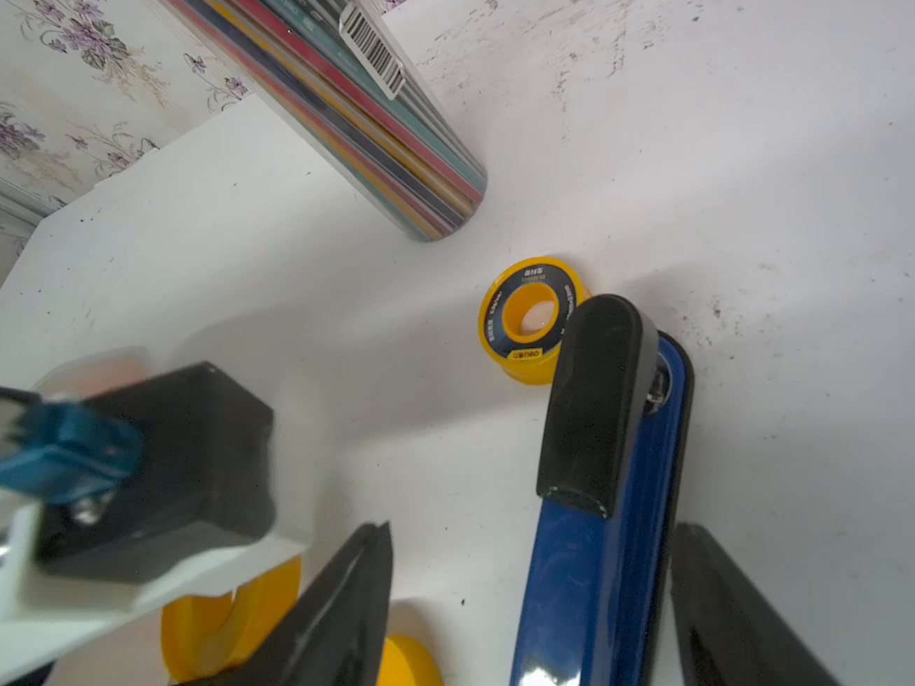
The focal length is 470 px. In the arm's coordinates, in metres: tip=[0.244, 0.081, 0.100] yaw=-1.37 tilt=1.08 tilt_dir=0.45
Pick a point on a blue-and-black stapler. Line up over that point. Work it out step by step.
Blue-and-black stapler: pixel (608, 520)
Going straight down, the gripper lands at: (597, 565)
Offset right in the picture ≈ 0.005 m
Offset up in the picture ≈ 0.010 m
Picture right, in the arm's axes = (cos(yaw), sin(yaw)) = (cos(-1.37), sin(-1.37)) = (0.199, -0.980)
Picture up, in the arm's axes = (-sin(yaw), cos(yaw)) = (0.980, 0.199)
Move = offset right × picture right + offset up × picture up = 0.005 × (0.199, -0.980) + 0.010 × (0.980, 0.199) = (0.011, -0.003) m
Goal = tip + move = (0.244, 0.081) + (0.011, -0.003) = (0.255, 0.078) m
Distance to move = √(0.011² + (-0.003)²) = 0.011 m
Already lined up (within 0.02 m)? 0.011 < 0.02, so yes
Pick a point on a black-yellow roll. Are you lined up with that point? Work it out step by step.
Black-yellow roll: pixel (528, 316)
Going straight down, the gripper lands at: (597, 565)
Offset right in the picture ≈ -0.038 m
Offset up in the picture ≈ 0.100 m
Picture right, in the arm's axes = (cos(yaw), sin(yaw)) = (cos(-1.37), sin(-1.37)) = (0.199, -0.980)
Picture up, in the arm's axes = (-sin(yaw), cos(yaw)) = (0.980, 0.199)
Move = offset right × picture right + offset up × picture up = -0.038 × (0.199, -0.980) + 0.100 × (0.980, 0.199) = (0.090, 0.057) m
Goal = tip + move = (0.244, 0.081) + (0.090, 0.057) = (0.334, 0.138) m
Distance to move = √(0.090² + 0.057²) = 0.107 m
Lined up (within 0.02 m)? 0.107 ≥ 0.02, so no
